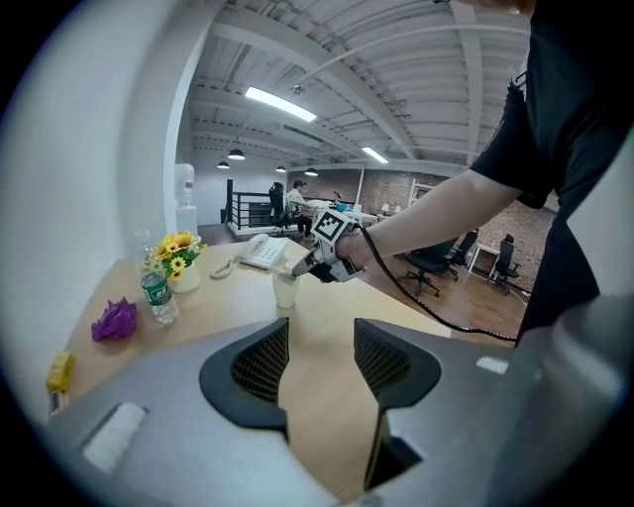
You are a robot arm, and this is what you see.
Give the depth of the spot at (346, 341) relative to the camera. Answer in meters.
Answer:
0.330 meters
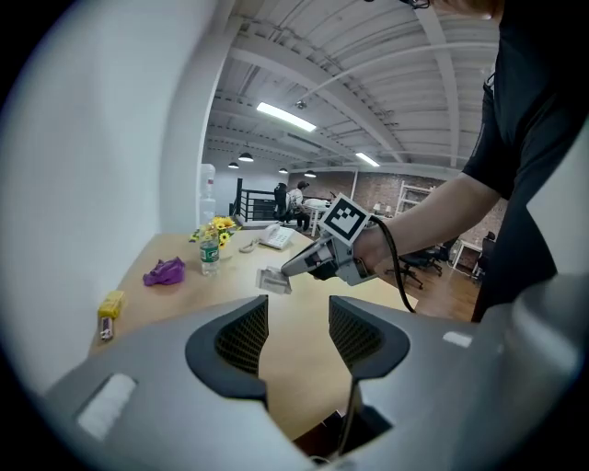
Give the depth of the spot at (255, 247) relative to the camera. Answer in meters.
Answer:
0.728 meters
